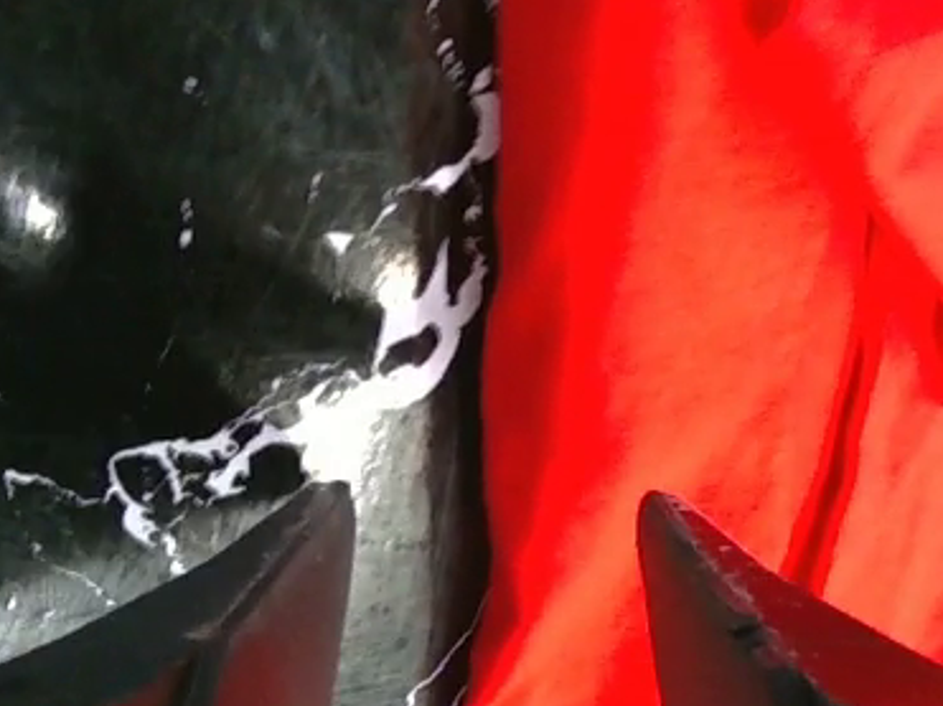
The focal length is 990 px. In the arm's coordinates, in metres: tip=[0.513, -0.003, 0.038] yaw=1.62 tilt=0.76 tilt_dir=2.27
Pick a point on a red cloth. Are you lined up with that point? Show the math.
Red cloth: pixel (855, 34)
Where the gripper would land, going straight down: (415, 458)
Error right in the image ≈ 0.050 m
Error up in the image ≈ 0.068 m
Image right, in the arm's axes = (cos(yaw), sin(yaw)) = (cos(1.62), sin(1.62)) = (-0.049, 0.999)
Image up, in the arm's axes = (-sin(yaw), cos(yaw)) = (-0.999, -0.049)
Move = error right * image right + error up * image up = 0.050 * (-0.049, 0.999) + 0.068 * (-0.999, -0.049) = (-0.070, 0.047) m
New position = tip + move = (0.513, -0.003) + (-0.070, 0.047) = (0.443, 0.044) m
Distance to move = sqrt((-0.070)^2 + 0.047^2) = 0.084 m
Lined up (within 0.02 m)? 0.084 >= 0.02, so no
